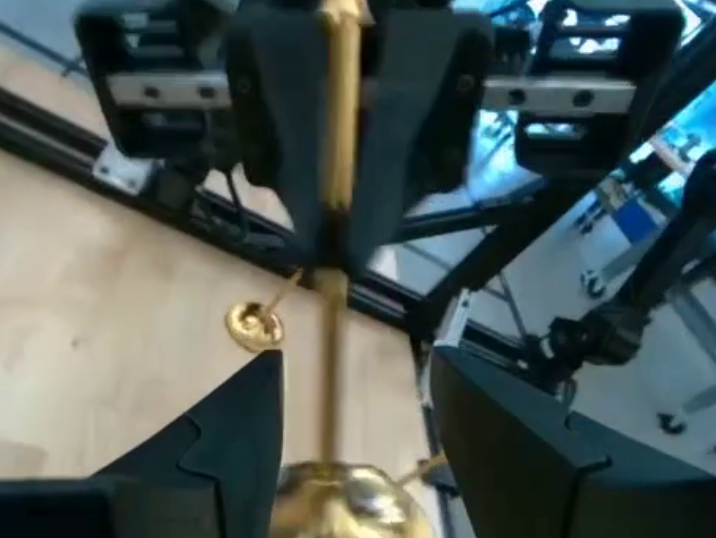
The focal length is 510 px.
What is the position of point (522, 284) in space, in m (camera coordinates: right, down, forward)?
(1.065, 0.101, 3.479)

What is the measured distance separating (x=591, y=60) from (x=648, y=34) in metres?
0.02

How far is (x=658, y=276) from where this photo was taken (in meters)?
0.75

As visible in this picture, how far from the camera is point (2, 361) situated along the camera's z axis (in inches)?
14.01

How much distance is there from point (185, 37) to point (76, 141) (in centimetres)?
45.5

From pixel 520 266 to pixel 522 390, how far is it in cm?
375.9

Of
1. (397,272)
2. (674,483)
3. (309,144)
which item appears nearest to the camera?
(674,483)

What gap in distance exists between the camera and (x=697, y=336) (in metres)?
3.74

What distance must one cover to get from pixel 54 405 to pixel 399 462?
33.8 centimetres

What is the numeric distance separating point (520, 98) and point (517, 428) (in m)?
0.13

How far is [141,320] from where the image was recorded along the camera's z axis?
1.498 ft

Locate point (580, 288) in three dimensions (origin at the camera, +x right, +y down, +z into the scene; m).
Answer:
(1.691, 0.154, 4.099)

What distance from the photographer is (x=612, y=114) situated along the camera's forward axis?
0.18 m

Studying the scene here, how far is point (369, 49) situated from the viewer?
163 mm

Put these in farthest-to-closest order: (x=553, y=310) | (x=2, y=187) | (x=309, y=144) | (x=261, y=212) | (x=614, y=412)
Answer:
(x=553, y=310) → (x=614, y=412) → (x=261, y=212) → (x=2, y=187) → (x=309, y=144)

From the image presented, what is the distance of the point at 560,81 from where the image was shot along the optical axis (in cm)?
16.9

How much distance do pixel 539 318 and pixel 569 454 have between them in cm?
338.2

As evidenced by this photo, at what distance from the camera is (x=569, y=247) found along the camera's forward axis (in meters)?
4.63

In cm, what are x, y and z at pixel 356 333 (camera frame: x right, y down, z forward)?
(-0.4, 8.0, 64.2)

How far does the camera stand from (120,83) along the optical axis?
0.558 feet

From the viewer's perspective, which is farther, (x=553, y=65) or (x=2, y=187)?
(x=2, y=187)

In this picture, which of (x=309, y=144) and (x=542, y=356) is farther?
(x=542, y=356)

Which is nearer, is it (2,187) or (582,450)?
(582,450)
